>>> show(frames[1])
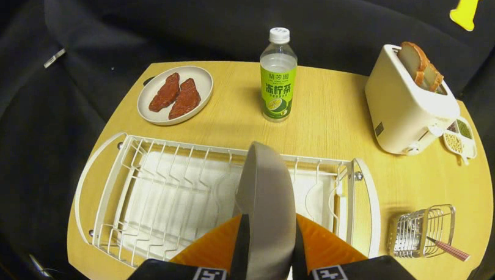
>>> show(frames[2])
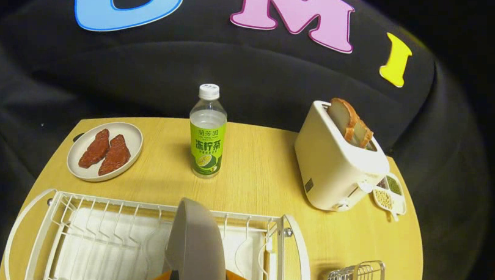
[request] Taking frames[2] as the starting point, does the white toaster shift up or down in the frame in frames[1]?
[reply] up
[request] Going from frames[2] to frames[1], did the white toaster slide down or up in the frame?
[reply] up
